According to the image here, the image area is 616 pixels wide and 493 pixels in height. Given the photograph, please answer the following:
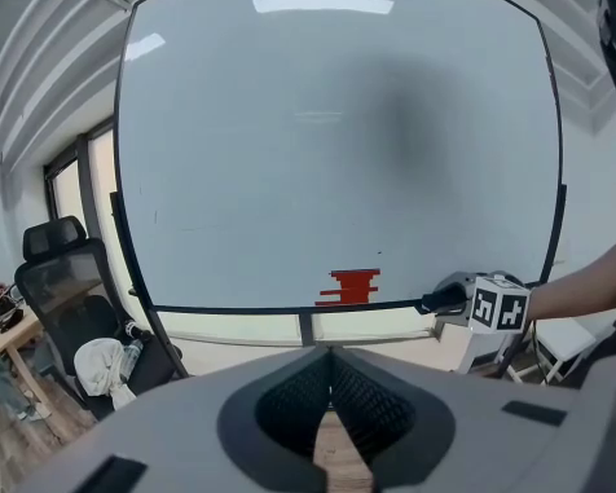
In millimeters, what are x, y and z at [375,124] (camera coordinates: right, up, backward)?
(123, 228, -317)

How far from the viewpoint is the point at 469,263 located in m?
0.384

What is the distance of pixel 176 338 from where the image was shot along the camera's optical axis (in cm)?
127.3

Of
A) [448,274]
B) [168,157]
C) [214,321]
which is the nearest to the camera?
[168,157]

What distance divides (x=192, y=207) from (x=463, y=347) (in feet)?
4.760

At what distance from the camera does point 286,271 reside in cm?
41.3

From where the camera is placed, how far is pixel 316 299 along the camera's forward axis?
0.430m

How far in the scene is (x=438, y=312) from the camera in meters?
0.358

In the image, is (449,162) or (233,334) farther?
(233,334)

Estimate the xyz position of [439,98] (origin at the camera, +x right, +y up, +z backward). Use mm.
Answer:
(256, 300, -288)

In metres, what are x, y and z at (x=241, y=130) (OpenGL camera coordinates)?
(-0.128, 0.220, -0.333)

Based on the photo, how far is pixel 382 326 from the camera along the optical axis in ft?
3.827

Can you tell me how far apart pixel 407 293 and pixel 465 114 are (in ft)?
1.378

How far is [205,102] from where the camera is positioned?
12.52 inches

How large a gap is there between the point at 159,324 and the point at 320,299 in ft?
1.633

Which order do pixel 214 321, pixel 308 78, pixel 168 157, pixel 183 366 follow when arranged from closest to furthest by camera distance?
pixel 308 78, pixel 168 157, pixel 183 366, pixel 214 321

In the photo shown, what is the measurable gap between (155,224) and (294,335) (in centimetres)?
113.8

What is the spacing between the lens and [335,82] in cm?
29.8

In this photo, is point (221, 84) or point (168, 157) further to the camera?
point (168, 157)

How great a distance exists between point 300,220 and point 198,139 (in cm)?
26.6

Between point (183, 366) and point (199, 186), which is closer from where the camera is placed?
point (199, 186)

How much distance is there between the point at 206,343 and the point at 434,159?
5.394 feet

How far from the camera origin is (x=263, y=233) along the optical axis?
39.0 centimetres
